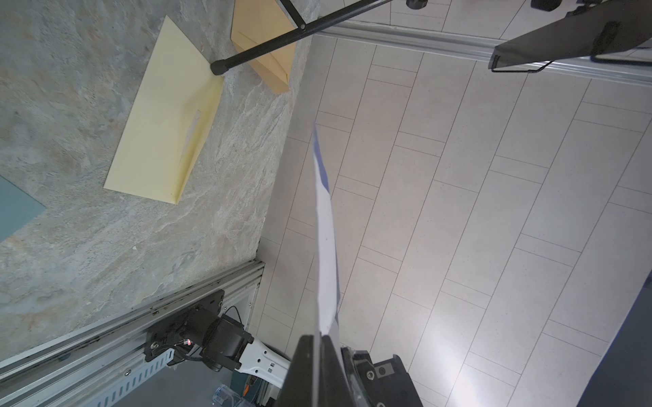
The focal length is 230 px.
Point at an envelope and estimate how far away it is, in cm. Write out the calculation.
Location: (180, 91)
Opposite edges: (142, 196), (196, 48)
Apparent size = sqrt((196 - 142)^2 + (196 - 48)^2) = 158 px
True size ≈ 21.8 cm
Distance = focal length * true size / apparent size = 230 * 21.8 / 158 = 31.7 cm
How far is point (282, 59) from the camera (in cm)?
51.9
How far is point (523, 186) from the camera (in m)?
0.563
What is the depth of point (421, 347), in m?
0.666
